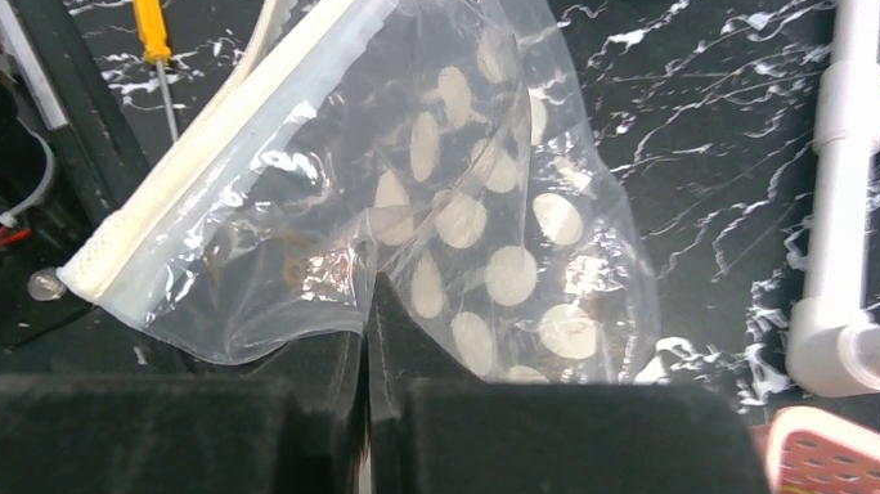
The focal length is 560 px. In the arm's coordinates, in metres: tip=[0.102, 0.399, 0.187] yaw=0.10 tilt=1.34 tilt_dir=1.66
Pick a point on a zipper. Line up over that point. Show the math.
Zipper: pixel (239, 113)
Spot straight below the gripper: (356, 391)
Offset right in the image ≈ -0.024 m
Offset up in the image ≈ 0.013 m
Image right, in the arm's axes = (cos(yaw), sin(yaw)) = (cos(0.10), sin(0.10)) = (0.995, 0.100)
Image up, in the arm's axes = (-sin(yaw), cos(yaw)) = (-0.100, 0.995)
Move = offset right × image right + offset up × image up = -0.024 × (0.995, 0.100) + 0.013 × (-0.100, 0.995) = (-0.025, 0.011) m
New position = tip + move = (0.102, 0.399) + (-0.025, 0.011) = (0.077, 0.410) m
Length of the move = √((-0.025)² + 0.011²) = 0.027 m
Lined up already (within 0.02 m)? 0.027 ≥ 0.02, so no
